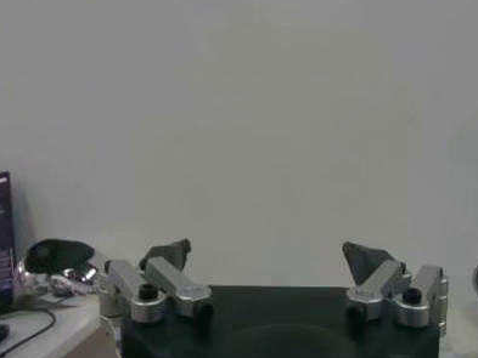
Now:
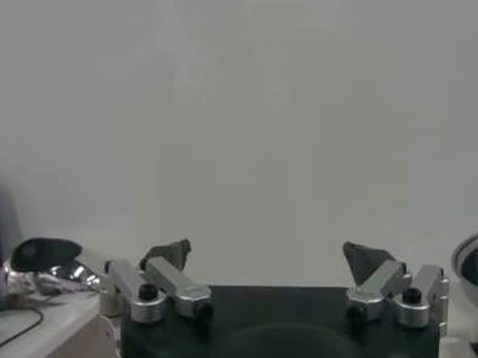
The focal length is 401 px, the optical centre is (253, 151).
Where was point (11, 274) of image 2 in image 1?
[25, 275]
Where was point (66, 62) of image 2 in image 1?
[83, 65]
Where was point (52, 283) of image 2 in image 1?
[65, 285]
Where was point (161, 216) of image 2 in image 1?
[173, 221]
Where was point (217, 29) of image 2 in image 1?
[234, 35]
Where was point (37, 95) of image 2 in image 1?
[54, 97]
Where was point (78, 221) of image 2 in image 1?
[91, 223]
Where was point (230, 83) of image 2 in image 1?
[246, 89]
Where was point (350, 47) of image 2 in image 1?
[369, 56]
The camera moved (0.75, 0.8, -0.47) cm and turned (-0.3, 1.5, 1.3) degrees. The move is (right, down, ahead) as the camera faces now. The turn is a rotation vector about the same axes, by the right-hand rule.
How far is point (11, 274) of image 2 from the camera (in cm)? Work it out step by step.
Same point in image 1: (25, 275)
Lens distortion: small
With the camera's turn undone = (25, 275) rotated by (0.3, -1.5, -1.3) degrees = (14, 280)
Disparity in y = 280 - 274 = 6 px, too small to triangulate
Estimated depth ≈ 68.6 cm
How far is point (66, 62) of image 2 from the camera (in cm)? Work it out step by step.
Same point in image 1: (83, 65)
Lens distortion: small
With the camera's turn undone = (83, 65) rotated by (0.3, -1.5, -1.3) degrees = (68, 66)
Disparity in y = 66 - 62 = 4 px, too small to triangulate
Estimated depth ≈ 76.9 cm
